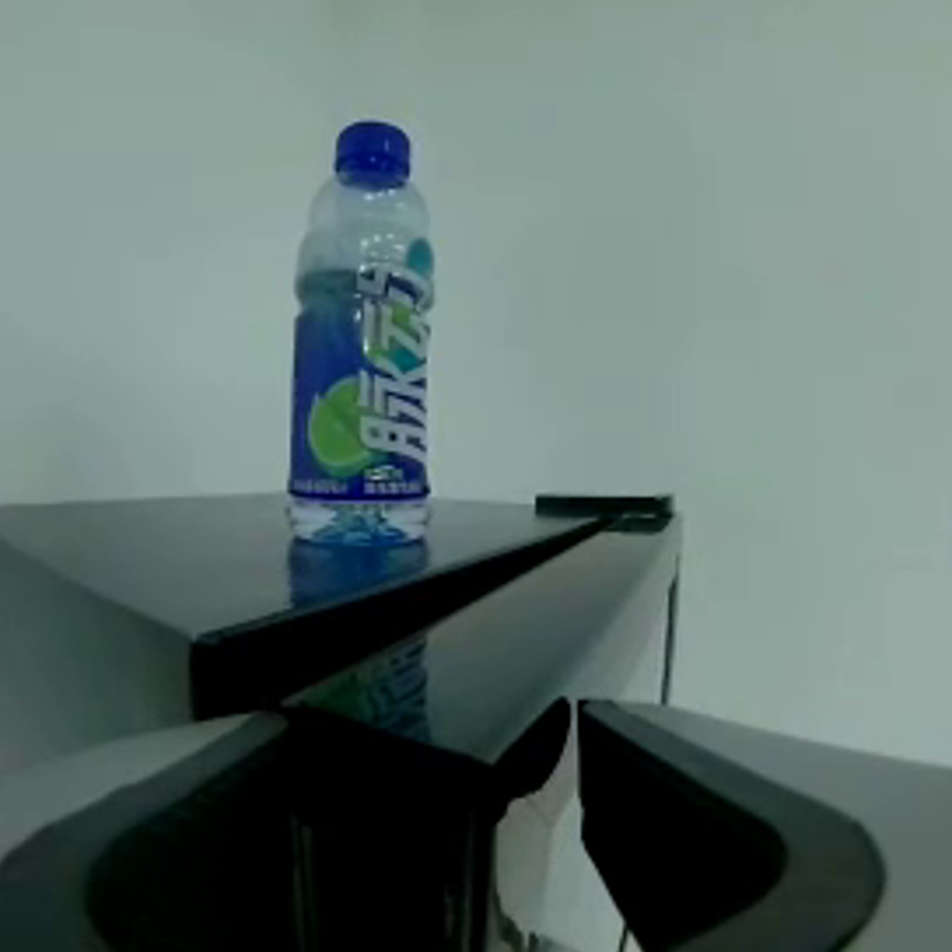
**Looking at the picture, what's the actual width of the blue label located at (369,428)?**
5.9 cm

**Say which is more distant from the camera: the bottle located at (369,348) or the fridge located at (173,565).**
The bottle

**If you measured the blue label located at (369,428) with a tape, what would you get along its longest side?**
10.4 cm

